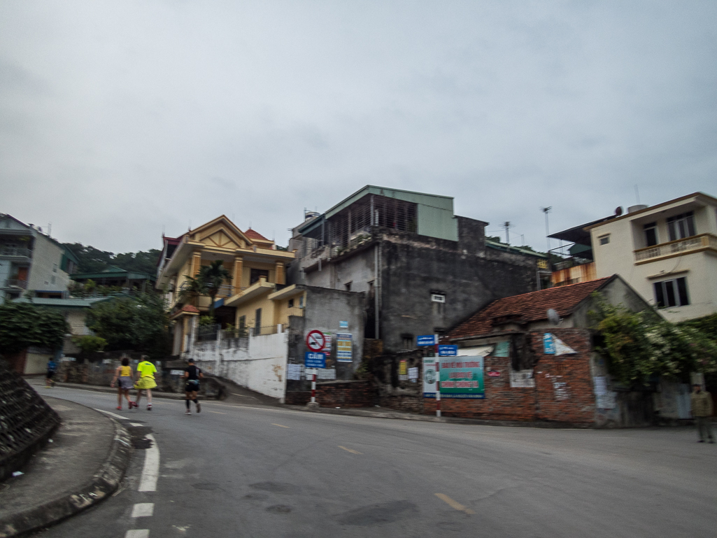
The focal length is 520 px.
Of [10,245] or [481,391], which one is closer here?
[481,391]

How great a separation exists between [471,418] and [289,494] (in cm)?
1413

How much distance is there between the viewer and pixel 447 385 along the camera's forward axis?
20609 mm

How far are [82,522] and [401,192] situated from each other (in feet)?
89.1

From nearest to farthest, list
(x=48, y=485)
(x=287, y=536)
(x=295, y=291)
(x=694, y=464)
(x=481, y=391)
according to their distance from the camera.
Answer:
1. (x=287, y=536)
2. (x=48, y=485)
3. (x=694, y=464)
4. (x=481, y=391)
5. (x=295, y=291)

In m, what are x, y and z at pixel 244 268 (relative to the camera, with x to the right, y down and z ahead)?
(-8.50, -0.05, 38.84)

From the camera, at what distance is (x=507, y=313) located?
2367 centimetres

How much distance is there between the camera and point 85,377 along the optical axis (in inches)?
1222

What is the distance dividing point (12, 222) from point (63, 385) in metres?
24.0

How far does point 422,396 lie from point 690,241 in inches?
668

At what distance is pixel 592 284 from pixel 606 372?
236 inches

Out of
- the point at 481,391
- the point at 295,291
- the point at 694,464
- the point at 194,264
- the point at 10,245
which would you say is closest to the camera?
the point at 694,464

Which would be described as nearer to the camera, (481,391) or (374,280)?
(481,391)

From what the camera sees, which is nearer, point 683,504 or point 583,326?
point 683,504

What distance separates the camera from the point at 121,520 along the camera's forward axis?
487cm

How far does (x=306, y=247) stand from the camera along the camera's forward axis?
36750 millimetres

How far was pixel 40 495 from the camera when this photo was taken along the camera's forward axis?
16.6 ft

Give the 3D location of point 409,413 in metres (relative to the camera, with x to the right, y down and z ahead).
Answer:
(2.10, 5.96, 21.45)

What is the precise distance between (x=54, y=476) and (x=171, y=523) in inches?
76.7

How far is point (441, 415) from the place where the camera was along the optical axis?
20297 millimetres

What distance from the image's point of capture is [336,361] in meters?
25.6

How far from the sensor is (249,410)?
18.2 metres

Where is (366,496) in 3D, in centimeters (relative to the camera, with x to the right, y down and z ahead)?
(9, 261, 599)
